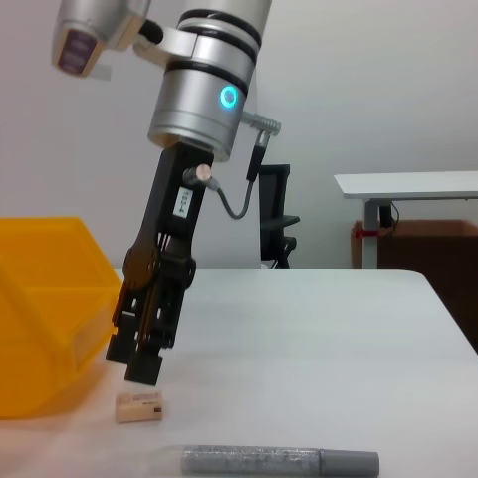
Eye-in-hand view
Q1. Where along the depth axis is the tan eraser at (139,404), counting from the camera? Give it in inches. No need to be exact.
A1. Depth: 16 in.

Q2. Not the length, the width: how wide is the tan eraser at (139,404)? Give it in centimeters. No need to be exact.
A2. Probably around 2 cm.

